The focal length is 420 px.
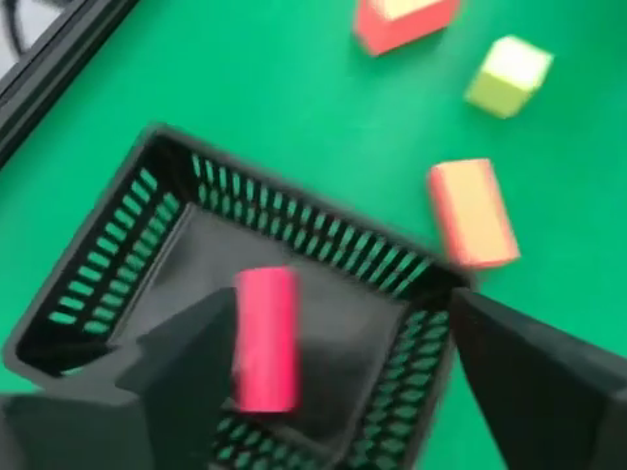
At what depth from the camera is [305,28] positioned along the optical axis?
285mm

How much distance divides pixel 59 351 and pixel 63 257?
3.8 centimetres

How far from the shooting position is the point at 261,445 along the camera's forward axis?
0.189 m

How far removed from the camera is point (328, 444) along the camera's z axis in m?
0.201

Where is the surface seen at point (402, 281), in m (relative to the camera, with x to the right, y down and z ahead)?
(0.043, 0.022, 0.205)

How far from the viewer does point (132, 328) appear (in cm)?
20.9

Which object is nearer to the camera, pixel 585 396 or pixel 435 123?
pixel 585 396

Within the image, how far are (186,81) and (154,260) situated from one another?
118mm

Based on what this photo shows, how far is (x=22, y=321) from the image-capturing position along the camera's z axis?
15.4 centimetres

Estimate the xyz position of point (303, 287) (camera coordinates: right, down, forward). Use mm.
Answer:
(-5, 28, 224)

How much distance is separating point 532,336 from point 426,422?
0.096 m

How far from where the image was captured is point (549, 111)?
0.279 metres

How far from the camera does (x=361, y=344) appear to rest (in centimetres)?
21.7

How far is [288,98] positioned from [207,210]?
91 millimetres

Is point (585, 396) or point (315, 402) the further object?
point (315, 402)

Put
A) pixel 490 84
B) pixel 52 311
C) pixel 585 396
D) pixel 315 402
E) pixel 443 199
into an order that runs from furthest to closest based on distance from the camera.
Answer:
1. pixel 490 84
2. pixel 443 199
3. pixel 315 402
4. pixel 52 311
5. pixel 585 396

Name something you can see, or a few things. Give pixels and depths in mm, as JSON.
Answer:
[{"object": "magenta-pink block", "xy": [265, 336], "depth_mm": 193}]

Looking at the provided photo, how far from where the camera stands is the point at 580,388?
2.47 inches
